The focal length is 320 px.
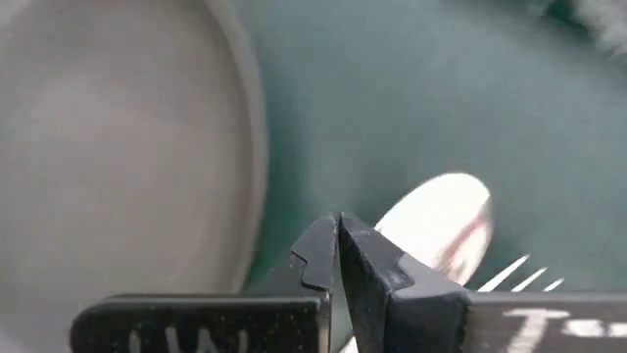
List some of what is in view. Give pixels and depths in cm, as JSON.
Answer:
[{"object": "fork", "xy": [506, 276], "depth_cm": 13.9}, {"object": "spoon", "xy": [441, 221], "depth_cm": 13.4}]

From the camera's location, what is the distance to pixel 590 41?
14.1 cm

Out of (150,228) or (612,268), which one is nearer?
(612,268)

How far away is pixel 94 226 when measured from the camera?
0.20m

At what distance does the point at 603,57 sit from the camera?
0.14 meters

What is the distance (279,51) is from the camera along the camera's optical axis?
6.88 inches

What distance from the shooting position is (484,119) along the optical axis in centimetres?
14.7

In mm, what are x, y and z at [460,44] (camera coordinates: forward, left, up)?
(154, -73, 64)

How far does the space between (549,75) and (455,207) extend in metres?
0.07

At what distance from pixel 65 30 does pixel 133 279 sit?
0.530ft

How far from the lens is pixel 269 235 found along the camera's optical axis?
17.4 cm

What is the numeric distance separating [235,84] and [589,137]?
17.0 cm

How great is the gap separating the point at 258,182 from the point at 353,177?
0.176 ft

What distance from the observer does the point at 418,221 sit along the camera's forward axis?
0.13 m

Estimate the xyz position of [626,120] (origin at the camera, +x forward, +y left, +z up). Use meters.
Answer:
(0.135, -0.134, 0.024)

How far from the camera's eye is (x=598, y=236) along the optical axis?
0.13m

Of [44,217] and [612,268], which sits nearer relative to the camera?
[612,268]
